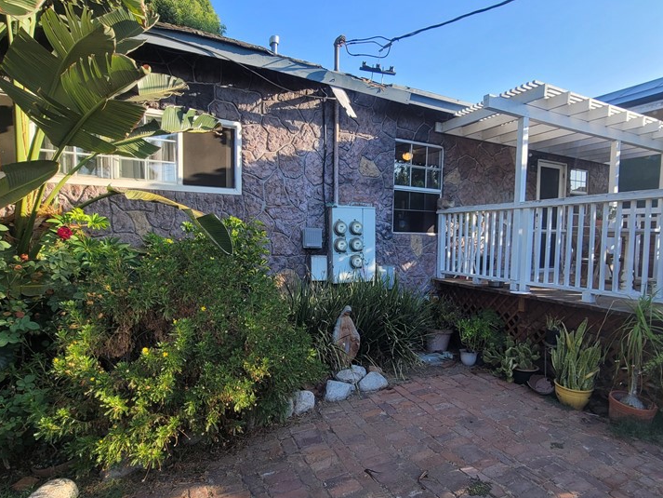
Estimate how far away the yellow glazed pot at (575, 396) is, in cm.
396.1
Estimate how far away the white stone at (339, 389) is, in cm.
404.3
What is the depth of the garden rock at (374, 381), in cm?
432.4
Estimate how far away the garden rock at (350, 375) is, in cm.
430.1
